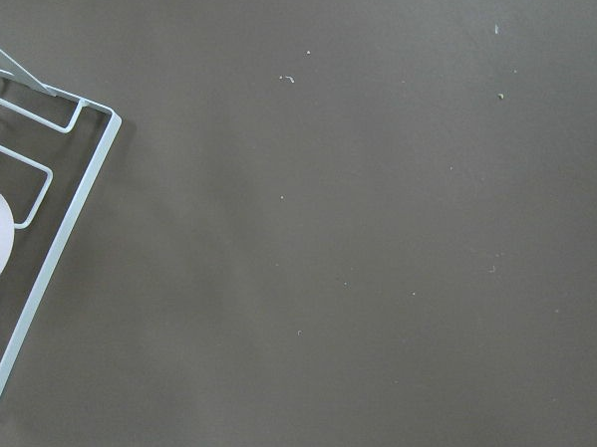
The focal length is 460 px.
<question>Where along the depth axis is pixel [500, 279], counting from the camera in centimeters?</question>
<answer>32.6</answer>
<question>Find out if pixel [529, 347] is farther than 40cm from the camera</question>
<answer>no</answer>
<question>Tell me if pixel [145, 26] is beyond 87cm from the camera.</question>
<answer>no</answer>
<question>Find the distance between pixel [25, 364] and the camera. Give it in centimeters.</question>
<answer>31.8</answer>
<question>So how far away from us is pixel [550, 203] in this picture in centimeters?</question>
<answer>33.5</answer>
